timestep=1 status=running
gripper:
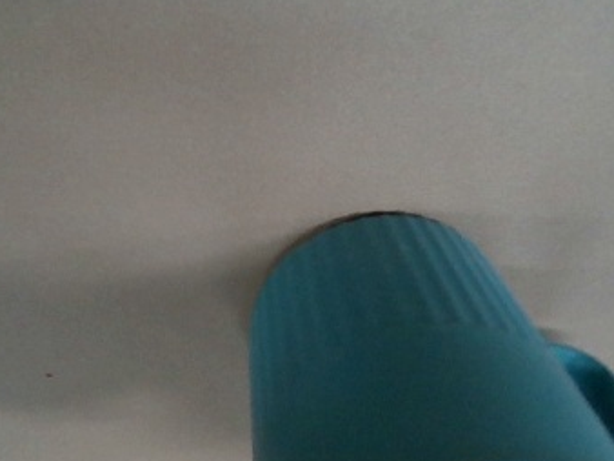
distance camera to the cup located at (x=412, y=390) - 128 mm.
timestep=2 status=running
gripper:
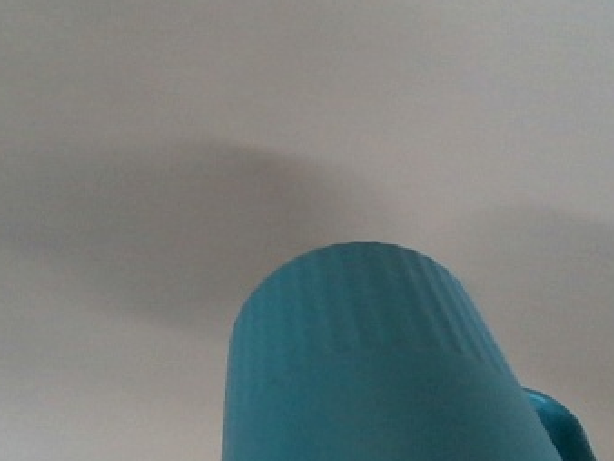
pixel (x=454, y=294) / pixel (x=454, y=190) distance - 127 mm.
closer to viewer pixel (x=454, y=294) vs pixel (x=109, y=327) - Pixel (x=454, y=294).
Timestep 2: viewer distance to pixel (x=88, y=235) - 343 mm.
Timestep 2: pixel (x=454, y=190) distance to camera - 308 mm.
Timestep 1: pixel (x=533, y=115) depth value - 189 mm.
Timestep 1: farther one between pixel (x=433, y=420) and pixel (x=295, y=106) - Pixel (x=295, y=106).
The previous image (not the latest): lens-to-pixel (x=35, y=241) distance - 189 mm.
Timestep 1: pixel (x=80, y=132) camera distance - 177 mm.
